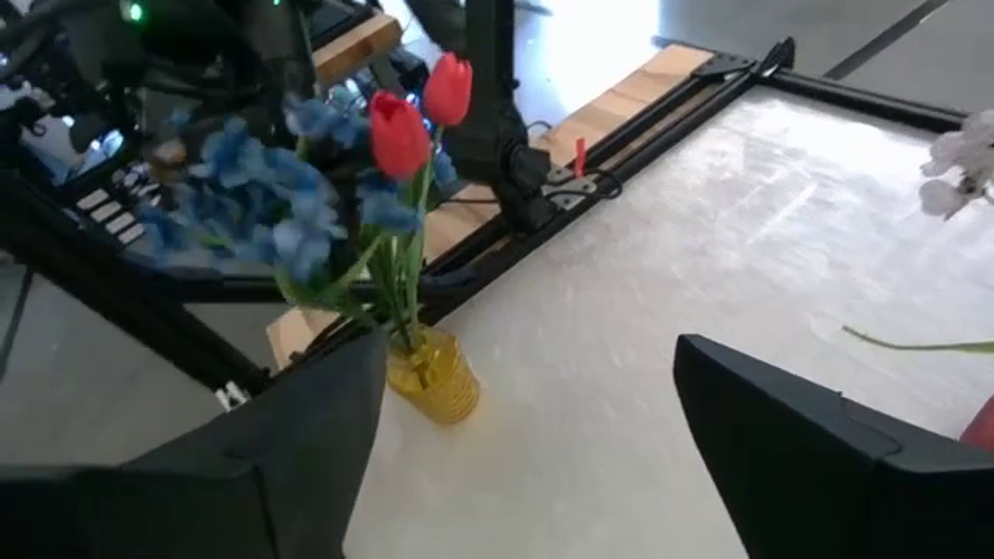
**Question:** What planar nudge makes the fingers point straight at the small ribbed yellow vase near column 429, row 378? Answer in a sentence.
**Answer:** The horizontal and vertical correction to target the small ribbed yellow vase near column 429, row 378 is 2.7 inches to the left and 7.0 inches down.

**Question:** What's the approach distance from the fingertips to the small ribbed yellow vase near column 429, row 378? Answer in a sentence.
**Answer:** Along the tool axis, the small ribbed yellow vase near column 429, row 378 sits beyond the tool tip by 10.9 inches.

